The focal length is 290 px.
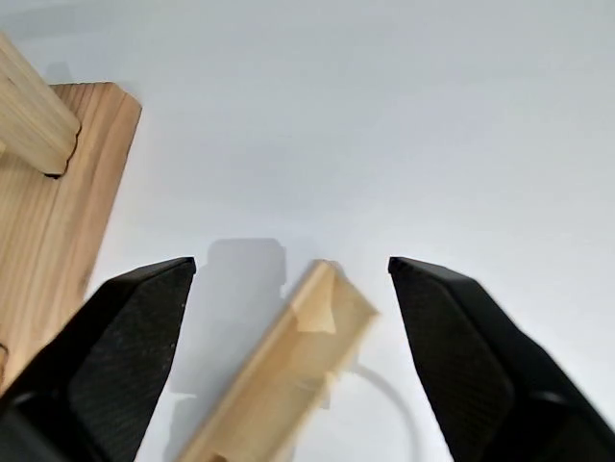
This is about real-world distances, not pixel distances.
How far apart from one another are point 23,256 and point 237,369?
0.15 m

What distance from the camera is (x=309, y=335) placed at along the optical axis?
155mm

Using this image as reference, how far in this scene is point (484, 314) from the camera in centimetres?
6.1

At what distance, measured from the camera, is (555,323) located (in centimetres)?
13.4

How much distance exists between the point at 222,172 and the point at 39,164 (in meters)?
0.11

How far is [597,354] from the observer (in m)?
0.13

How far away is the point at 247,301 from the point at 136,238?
0.09 m

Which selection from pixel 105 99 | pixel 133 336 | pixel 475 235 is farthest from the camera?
pixel 105 99

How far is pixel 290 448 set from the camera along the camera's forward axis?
0.14 meters

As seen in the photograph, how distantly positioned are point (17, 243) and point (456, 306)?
238mm

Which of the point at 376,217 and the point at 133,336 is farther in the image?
the point at 376,217

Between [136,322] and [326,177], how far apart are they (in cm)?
13.2

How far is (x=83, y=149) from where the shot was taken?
0.19 meters

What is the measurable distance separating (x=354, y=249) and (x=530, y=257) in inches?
3.34

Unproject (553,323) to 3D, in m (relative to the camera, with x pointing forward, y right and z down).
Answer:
(0.134, 0.117, 0.035)

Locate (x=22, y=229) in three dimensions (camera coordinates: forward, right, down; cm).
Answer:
(18.0, -17.2, -1.2)

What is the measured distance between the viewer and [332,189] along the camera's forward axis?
0.17 m

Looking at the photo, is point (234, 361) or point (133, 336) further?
point (234, 361)

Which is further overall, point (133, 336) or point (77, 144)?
point (77, 144)

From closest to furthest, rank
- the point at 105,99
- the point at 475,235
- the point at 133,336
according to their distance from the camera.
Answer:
the point at 133,336, the point at 475,235, the point at 105,99

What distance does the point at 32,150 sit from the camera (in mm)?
169

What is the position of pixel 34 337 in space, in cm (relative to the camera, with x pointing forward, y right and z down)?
(15.9, -14.6, 4.9)

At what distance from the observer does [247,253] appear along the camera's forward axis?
0.566 feet
